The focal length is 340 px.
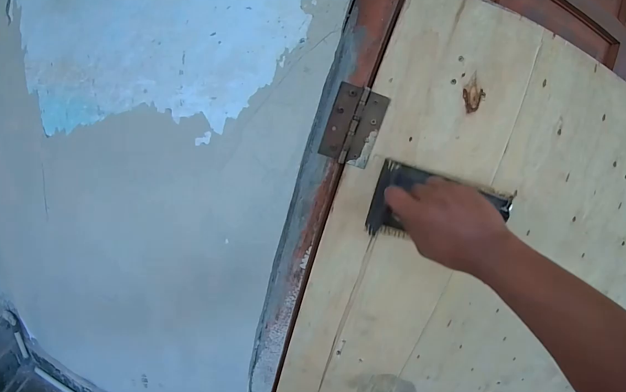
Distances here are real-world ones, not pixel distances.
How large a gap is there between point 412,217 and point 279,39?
25.6 centimetres

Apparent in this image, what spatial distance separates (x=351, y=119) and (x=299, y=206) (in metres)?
0.133

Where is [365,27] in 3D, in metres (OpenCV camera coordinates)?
(0.057, -0.207, 0.375)

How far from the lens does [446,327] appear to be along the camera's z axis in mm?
461

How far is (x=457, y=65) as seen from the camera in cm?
36.5

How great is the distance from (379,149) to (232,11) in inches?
10.11

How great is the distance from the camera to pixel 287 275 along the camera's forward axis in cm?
49.3

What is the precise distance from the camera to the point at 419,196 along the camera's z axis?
0.343m

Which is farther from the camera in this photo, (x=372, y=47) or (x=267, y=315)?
(x=267, y=315)

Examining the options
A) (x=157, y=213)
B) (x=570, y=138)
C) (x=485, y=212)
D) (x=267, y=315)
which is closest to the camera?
(x=485, y=212)

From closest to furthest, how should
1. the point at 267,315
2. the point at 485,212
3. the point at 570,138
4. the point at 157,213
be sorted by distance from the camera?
the point at 485,212 < the point at 570,138 < the point at 157,213 < the point at 267,315

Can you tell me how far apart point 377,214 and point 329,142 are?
0.109 metres

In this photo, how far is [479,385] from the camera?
0.479 metres

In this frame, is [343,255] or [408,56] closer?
[408,56]

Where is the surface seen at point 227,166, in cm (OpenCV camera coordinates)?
(-10.9, -3.9, 42.3)

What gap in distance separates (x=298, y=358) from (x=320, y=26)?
51.3 centimetres

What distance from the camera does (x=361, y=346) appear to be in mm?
507

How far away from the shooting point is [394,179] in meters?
0.398

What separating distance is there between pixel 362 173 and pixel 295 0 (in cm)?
23.4

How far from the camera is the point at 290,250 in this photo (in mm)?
479

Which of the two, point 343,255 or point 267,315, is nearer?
point 343,255

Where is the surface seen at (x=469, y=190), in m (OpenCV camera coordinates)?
(0.163, -0.009, 0.331)

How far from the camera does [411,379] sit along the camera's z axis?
1.656 ft
